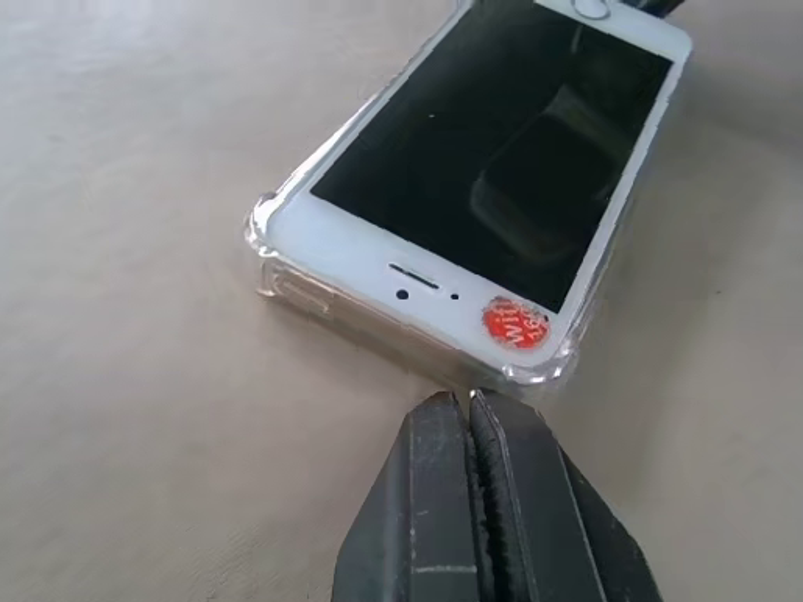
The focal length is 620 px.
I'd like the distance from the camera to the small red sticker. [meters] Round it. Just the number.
0.11

